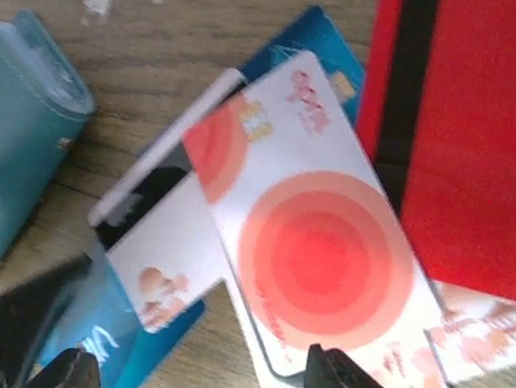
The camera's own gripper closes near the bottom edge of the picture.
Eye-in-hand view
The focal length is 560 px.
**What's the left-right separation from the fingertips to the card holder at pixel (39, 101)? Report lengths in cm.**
Left: 6.1cm

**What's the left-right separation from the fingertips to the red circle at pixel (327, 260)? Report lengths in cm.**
Right: 3.7cm

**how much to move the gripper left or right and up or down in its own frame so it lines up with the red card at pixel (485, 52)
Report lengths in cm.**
Right: 7.2cm, then up: 4.2cm

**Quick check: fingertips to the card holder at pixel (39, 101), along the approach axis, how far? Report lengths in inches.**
5.0in

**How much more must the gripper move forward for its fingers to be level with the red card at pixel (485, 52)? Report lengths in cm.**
7.1cm

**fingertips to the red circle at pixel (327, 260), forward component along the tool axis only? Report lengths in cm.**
6.7cm

